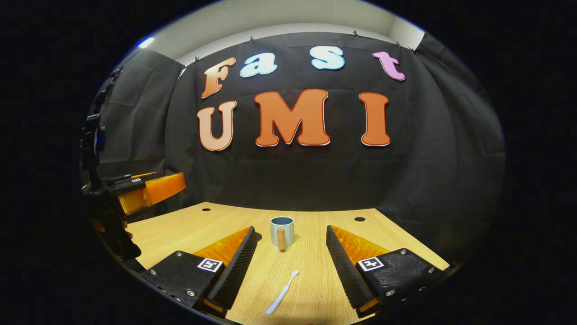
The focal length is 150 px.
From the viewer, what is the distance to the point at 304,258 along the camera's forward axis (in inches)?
12.34

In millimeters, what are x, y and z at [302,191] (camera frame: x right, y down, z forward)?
(61, 130, 672)

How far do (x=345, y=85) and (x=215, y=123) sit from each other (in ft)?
2.228

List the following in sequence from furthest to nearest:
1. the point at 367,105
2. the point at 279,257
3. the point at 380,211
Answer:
the point at 380,211 > the point at 367,105 > the point at 279,257

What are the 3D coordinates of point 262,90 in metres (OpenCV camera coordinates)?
(-0.128, -0.404, 0.585)

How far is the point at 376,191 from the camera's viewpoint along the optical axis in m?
0.610

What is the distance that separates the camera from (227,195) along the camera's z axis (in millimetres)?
751

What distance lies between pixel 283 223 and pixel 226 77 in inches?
33.41

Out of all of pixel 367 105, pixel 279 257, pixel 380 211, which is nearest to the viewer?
pixel 279 257

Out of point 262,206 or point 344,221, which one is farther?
point 262,206

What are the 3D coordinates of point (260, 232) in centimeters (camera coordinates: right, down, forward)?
(-10.5, 26.9, 46.8)

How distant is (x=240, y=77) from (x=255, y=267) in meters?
0.883

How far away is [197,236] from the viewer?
14.50 inches

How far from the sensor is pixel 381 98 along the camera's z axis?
0.499 m

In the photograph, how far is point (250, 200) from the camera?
731 millimetres

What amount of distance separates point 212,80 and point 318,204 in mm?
985

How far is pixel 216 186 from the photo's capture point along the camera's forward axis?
74.8 centimetres

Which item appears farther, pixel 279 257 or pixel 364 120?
pixel 364 120

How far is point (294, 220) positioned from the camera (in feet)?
1.896

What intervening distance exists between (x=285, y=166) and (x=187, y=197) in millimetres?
620

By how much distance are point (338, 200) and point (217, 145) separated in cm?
69.1

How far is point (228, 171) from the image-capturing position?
71.2cm

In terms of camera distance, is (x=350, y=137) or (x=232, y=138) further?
(x=232, y=138)
